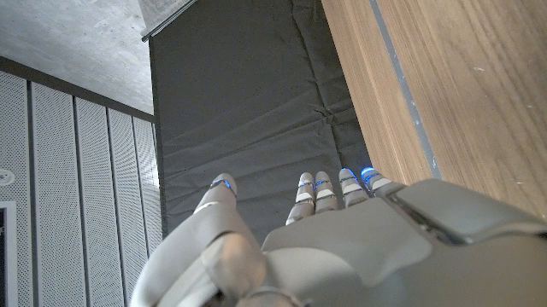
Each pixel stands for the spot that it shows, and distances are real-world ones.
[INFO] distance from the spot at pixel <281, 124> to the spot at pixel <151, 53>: 0.844 m
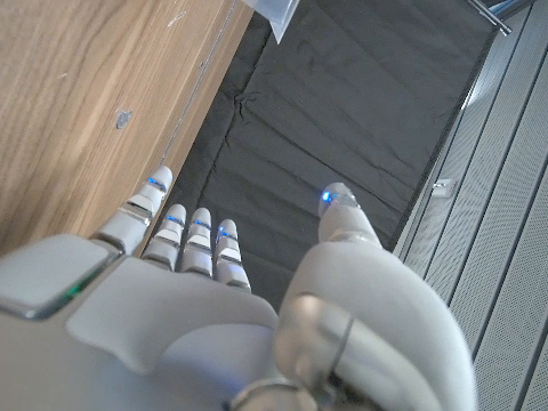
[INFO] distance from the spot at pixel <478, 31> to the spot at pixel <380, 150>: 0.553 m
